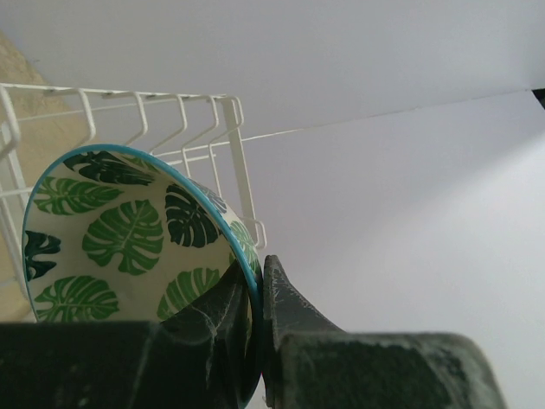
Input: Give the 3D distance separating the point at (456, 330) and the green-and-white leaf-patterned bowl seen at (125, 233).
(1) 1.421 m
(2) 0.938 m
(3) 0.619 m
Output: (3) 0.619 m
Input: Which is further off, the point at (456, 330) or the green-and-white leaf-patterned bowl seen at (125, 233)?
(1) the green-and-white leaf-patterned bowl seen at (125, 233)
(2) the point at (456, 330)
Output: (2) the point at (456, 330)
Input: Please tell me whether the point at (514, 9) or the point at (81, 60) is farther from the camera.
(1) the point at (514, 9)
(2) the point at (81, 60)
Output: (1) the point at (514, 9)
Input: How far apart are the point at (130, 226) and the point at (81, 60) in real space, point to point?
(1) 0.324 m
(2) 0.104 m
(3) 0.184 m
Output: (1) 0.324 m
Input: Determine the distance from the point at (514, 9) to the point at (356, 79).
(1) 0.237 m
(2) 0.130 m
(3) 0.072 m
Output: (1) 0.237 m
